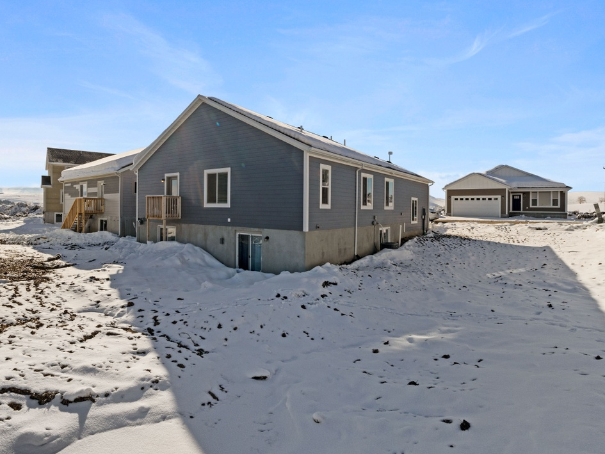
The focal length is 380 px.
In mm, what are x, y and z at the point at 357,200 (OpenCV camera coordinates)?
(2667, -1322, 18547)

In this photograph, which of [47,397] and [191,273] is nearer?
[47,397]

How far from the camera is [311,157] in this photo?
1467 cm

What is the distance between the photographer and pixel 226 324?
9022mm

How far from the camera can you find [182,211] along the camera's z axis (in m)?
19.1

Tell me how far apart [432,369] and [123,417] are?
197 inches

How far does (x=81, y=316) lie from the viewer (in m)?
9.16

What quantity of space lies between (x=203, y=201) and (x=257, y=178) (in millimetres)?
3713

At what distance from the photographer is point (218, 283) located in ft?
46.1

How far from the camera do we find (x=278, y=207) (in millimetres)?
15138

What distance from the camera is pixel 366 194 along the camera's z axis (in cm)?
1977

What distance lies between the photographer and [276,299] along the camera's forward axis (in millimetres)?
10876

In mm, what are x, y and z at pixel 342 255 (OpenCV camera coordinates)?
(1807, 1300, 17154)

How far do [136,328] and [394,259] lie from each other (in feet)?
45.8

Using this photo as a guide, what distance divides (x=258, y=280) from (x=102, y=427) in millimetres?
9905

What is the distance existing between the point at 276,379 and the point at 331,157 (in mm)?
11025

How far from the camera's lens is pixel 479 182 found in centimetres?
4620

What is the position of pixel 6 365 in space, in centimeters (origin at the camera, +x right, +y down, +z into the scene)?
(-489, 229, 593)

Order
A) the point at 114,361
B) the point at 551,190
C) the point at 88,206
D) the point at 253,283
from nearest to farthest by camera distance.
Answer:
the point at 114,361 < the point at 253,283 < the point at 88,206 < the point at 551,190

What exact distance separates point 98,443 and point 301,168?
11.4 m

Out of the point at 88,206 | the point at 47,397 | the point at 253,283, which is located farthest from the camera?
the point at 88,206

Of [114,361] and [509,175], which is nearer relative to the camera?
[114,361]

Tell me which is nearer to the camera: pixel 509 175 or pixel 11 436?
pixel 11 436
